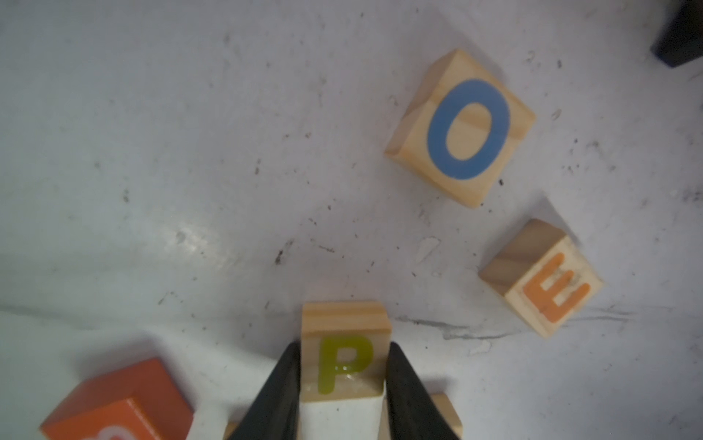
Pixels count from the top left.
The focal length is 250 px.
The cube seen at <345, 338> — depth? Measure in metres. About 0.080 m
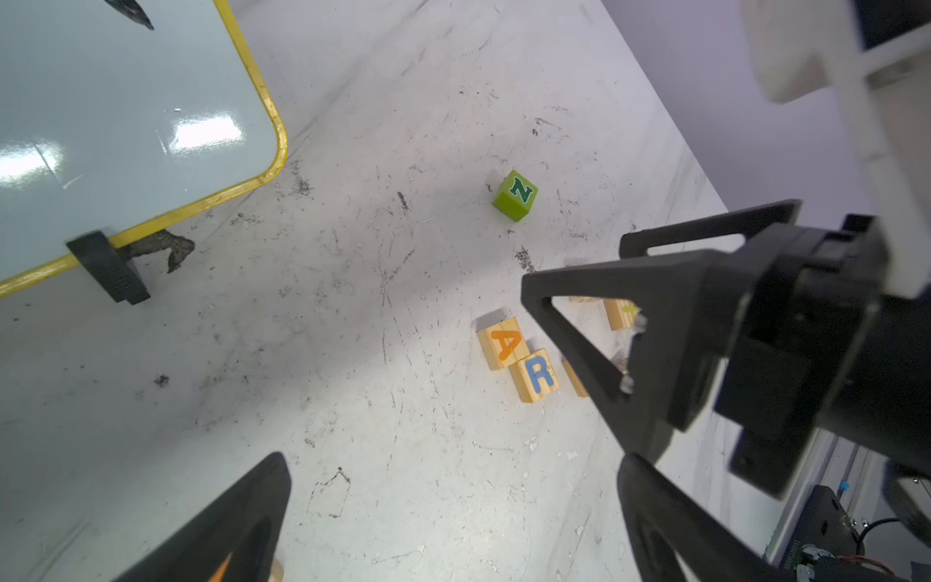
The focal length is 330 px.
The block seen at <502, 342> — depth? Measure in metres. About 0.245 m
